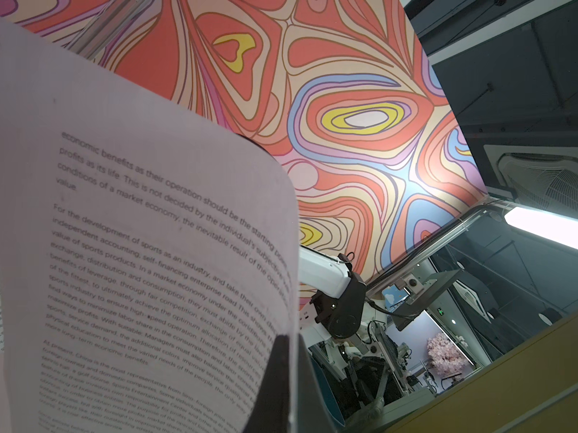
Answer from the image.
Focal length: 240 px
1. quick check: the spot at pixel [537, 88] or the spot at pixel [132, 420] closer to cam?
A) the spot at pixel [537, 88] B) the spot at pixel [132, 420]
B
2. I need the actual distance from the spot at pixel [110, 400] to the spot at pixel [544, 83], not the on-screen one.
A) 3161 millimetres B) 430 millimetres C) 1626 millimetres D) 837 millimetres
A
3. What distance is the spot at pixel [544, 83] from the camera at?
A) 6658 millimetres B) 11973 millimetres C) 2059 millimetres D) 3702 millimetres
C
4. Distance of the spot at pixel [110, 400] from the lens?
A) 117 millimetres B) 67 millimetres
A
